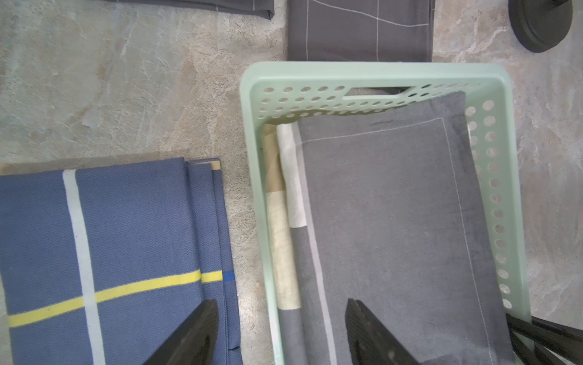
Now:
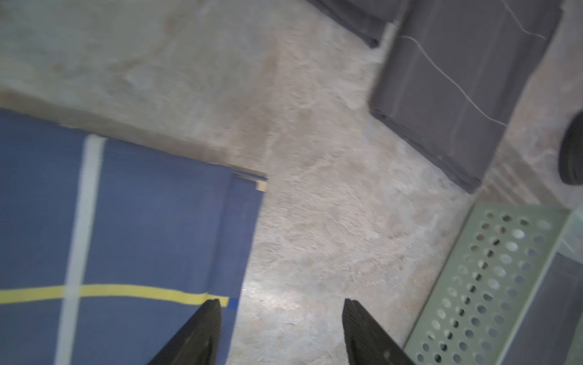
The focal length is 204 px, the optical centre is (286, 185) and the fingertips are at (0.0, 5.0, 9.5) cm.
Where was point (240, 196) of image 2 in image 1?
[199, 179]
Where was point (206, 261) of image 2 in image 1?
[188, 242]
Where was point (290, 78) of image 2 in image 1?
[208, 71]
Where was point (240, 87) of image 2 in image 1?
[171, 95]
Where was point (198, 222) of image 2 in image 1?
[170, 210]
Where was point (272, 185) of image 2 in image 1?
[226, 162]
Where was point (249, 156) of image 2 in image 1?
[198, 146]
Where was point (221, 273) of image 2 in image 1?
[207, 250]
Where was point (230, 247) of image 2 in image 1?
[207, 225]
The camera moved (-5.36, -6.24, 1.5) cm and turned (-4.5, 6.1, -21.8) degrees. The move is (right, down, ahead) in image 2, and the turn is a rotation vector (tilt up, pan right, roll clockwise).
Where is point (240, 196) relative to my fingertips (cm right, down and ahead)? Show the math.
Same point in image 1: (199, 179)
Lens distortion: small
With the camera's turn undone = (199, 179) rotated by (4.5, -6.1, 21.8) degrees = (184, 124)
Shift in y = 124 - 196 = -72 px
Pixels from centre = 124 - 185 = -61 px
Depth = (focal length * move down - pixels from centre * move ahead) / shift = (204 * (-6.24) - (-61) * 1.5) / (-72) = (-1272.96 - (-91.5)) / (-72) = -1181.46 / (-72) = 16.4 cm
Right of the camera = (x - centre x) * depth / focal length = (240 - 286) * 16.4 / 204 = -3.7 cm
Down from the camera = (y - centre y) * depth / focal length = (196 - 185) * 16.4 / 204 = 0.9 cm
From the fingertips = (right, down, depth) - fingertips = (-3.7, 0.9, 16.4) - (0.0, 5.0, 9.5) = (-3.7, -4.1, 6.9) cm
If I closed now, would that point be between the fingertips? no
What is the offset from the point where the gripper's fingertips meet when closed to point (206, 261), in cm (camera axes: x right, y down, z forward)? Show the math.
Same point in image 1: (188, 242)
Lens distortion: small
With the camera's turn undone = (188, 242) rotated by (4.5, -6.1, 21.8) degrees = (149, 182)
Shift in y = 182 - 261 = -79 px
Pixels from centre = 182 - 185 = -3 px
Depth = (focal length * move down - pixels from centre * move ahead) / shift = (204 * (-6.24) - (-3) * 1.5) / (-79) = (-1272.96 - (-4.5)) / (-79) = -1268.46 / (-79) = 16.1 cm
Right of the camera ~ -6.4 cm
Down from the camera ~ 5.6 cm
From the fingertips = (right, down, depth) - fingertips = (-6.4, 5.6, 16.1) - (0.0, 5.0, 9.5) = (-6.4, 0.6, 6.6) cm
If I closed now, would that point be between the fingertips? no
